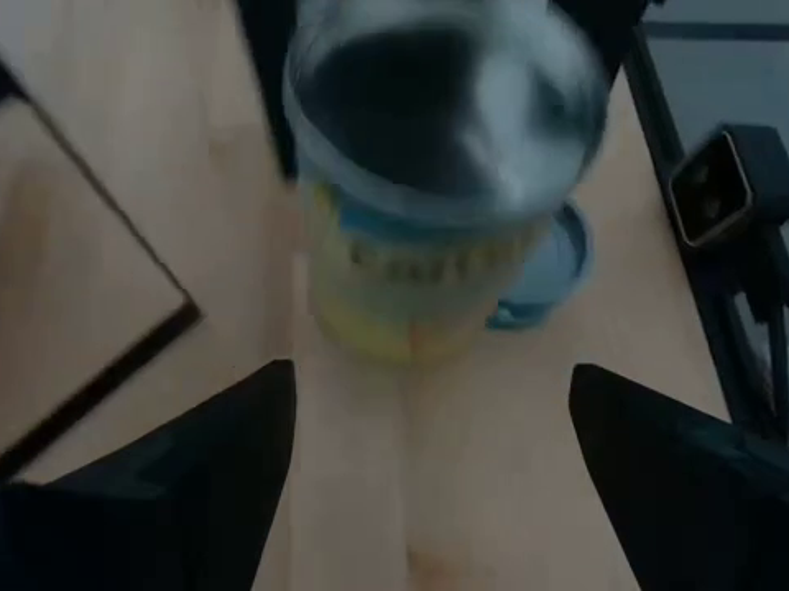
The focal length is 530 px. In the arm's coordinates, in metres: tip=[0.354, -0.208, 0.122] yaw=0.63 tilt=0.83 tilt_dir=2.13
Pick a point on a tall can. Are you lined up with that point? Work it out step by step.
Tall can: at (446, 91)
Going straight down, the gripper lands at: (400, 484)
Gap right in the picture: about -0.001 m
Gap up in the picture: about 0.063 m
Picture right, in the arm's axes = (cos(yaw), sin(yaw)) = (cos(0.63), sin(0.63)) = (0.808, 0.589)
Picture up, in the arm's axes = (-sin(yaw), cos(yaw)) = (-0.589, 0.808)
Move = gap right * picture right + gap up * picture up = -0.001 * (0.808, 0.589) + 0.063 * (-0.589, 0.808) = (-0.038, 0.050) m
Goal = tip + move = (0.354, -0.208) + (-0.038, 0.050) = (0.316, -0.158) m
Length of the move = sqrt((-0.038)^2 + 0.050^2) = 0.063 m
Lined up (within 0.02 m)? 0.063 >= 0.02, so no
